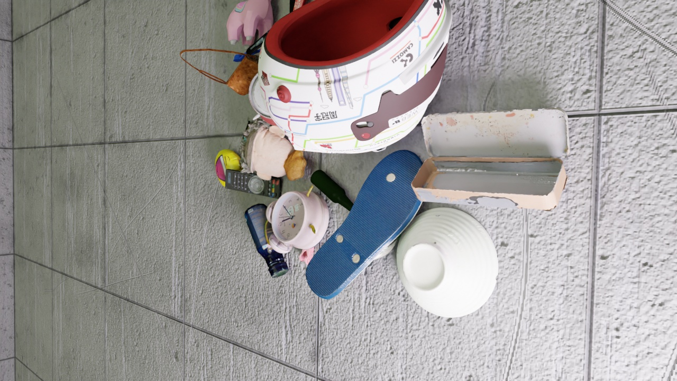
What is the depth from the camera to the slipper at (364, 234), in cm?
83.6
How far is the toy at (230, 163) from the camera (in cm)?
113.7
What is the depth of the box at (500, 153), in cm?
69.7
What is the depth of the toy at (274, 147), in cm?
100.0
